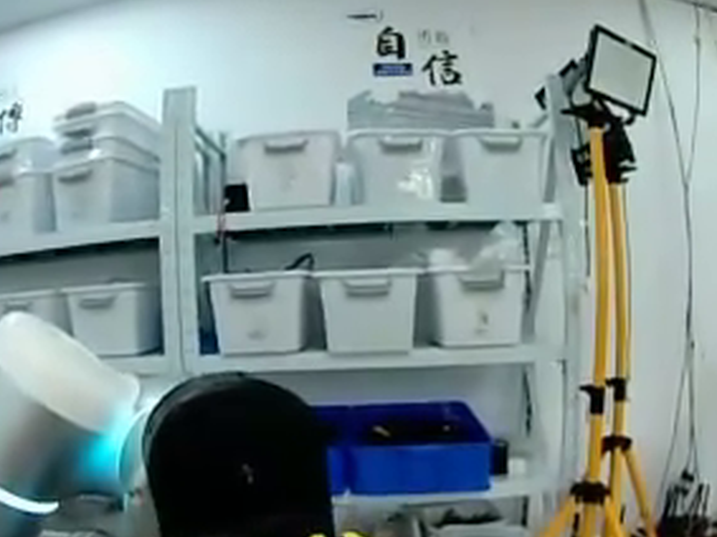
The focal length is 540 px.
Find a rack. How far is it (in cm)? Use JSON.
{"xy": [188, 239], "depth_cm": 153.4}
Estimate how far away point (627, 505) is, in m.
2.05
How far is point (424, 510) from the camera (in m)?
1.99
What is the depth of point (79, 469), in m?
0.28
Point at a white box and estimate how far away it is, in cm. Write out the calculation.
Location: (257, 302)
Edge pixels: (214, 312), (305, 312)
Size in pixels = 305 - 214 = 91 px
Real size ≈ 26.1 cm
Depth = focal length × real size / size in pixels = 540 × 26.1 / 91 = 154.9 cm
